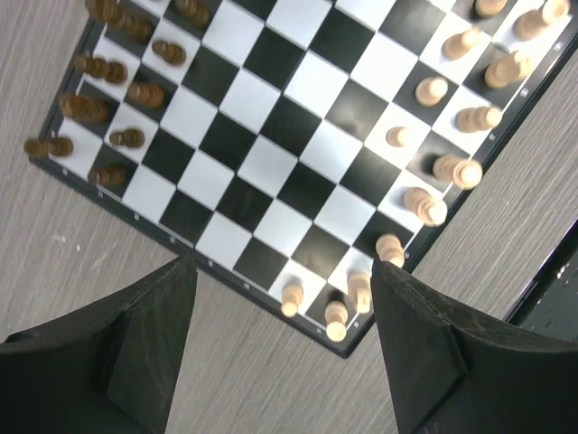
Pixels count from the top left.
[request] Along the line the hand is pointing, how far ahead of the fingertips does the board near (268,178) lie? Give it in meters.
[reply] Moving straight along its axis, the tool tip reaches the level of the board near (268,178) after 0.115 m.
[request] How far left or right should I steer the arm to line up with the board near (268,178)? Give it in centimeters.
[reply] For the fingers to line up with the board near (268,178), the hand should shift 1.1 cm to the left.
